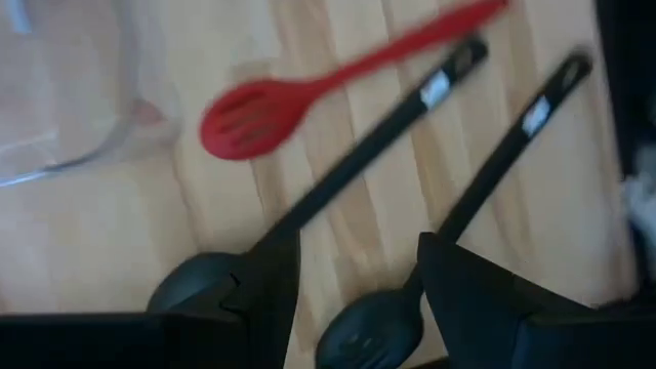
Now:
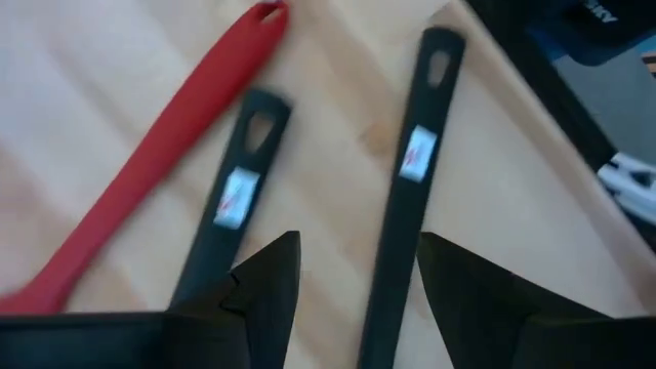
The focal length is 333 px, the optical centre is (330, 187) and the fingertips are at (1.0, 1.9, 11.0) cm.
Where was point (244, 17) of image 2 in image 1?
out of view
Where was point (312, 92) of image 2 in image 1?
[494, 54]
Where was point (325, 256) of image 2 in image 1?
[457, 147]
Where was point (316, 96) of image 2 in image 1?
[495, 58]
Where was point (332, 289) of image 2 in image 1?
[452, 167]
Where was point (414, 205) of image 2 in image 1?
[515, 148]
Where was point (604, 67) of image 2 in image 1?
out of view
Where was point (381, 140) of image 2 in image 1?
[517, 100]
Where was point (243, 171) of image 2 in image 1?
[444, 74]
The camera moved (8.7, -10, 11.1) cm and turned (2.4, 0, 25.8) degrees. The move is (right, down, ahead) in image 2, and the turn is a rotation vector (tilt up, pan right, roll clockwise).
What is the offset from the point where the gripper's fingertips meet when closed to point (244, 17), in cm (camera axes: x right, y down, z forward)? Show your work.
Match in image 1: out of view, so can't triangulate
Depth ≈ 15.6 cm
Right of the camera = (x − centre x) × depth ÷ focal length = (244 − 330) × 15.6 ÷ 333 = -4.0 cm
Down from the camera = (y − centre y) × depth ÷ focal length = (17 − 187) × 15.6 ÷ 333 = -8.0 cm
Offset = (right, down, depth) − fingertips = (-4.0, -8.0, 15.6) − (1.0, 1.9, 11.0) = (-5.0, -9.9, 4.6) cm
Between the fingers? no
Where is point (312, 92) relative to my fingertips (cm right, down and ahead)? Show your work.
Match in image 1: (494, 54)
Lens distortion: small
Without the rotation = (494, 54) rotated by (-2.4, 0, -25.8) degrees = (421, 13)
Parallax in x = 421 − 312 = 109 px
Pixels from centre = 421 − 330 = 91 px
Depth = (focal length × move right − pixels from centre × move ahead) ÷ parallax = (333 × 8.7 − 91 × 11.1) ÷ 109 = (2897.1 − 1010.1) ÷ 109 = 1887 ÷ 109 = 17.3 cm
Right of the camera = (x − centre x) × depth ÷ focal length = (312 − 330) × 17.3 ÷ 333 = -0.9 cm
Down from the camera = (y − centre y) × depth ÷ focal length = (92 − 187) × 17.3 ÷ 333 = -4.9 cm
Offset = (right, down, depth) − fingertips = (-0.9, -4.9, 17.3) − (1.0, 1.9, 11.0) = (-1.9, -6.8, 6.3) cm
Between the fingers? no
